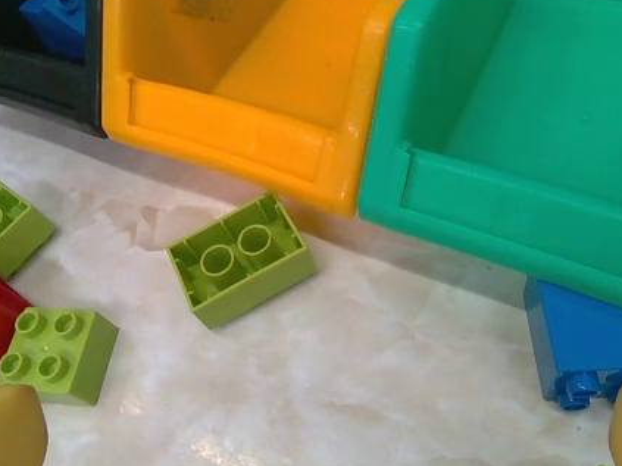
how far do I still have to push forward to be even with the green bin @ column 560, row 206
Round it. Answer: Something like 3 inches.
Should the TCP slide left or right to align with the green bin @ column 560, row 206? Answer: I'd say right.
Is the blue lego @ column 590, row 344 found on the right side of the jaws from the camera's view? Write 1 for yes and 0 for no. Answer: 1
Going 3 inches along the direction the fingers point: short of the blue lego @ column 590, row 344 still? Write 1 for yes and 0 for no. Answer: 0
